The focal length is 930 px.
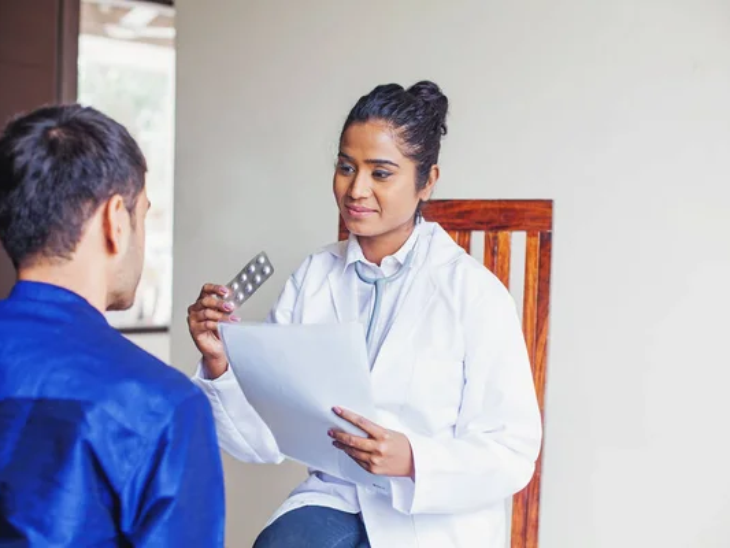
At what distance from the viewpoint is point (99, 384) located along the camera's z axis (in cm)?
86

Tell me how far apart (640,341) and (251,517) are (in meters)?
1.22

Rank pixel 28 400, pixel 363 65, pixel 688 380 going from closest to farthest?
pixel 28 400 → pixel 688 380 → pixel 363 65

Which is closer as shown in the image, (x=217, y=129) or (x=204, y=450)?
(x=204, y=450)

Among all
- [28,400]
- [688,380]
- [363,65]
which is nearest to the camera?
[28,400]

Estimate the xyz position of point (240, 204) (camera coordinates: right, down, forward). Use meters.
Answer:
(-0.33, -0.18, 2.48)

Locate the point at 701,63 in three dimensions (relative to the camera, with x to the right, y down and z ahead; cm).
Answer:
(60, -38, 168)

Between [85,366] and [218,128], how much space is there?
174 cm

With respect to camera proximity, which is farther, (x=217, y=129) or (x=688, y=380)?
(x=217, y=129)

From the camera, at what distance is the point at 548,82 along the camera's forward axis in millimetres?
1866

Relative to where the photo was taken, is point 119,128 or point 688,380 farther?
point 688,380

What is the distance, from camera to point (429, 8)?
6.75 feet

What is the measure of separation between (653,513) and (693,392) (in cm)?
25

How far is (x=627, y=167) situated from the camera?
177cm

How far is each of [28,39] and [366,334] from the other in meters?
2.96

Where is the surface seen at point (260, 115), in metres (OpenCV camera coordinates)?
(-0.27, -0.41, 2.43)

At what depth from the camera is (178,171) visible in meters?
2.64

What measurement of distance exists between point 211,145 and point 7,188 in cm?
166

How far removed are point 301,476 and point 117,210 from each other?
1.53m

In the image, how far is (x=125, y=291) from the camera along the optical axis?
1.00 m

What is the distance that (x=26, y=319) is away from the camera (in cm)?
90

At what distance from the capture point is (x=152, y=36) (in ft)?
17.6

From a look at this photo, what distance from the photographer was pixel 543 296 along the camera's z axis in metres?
1.66
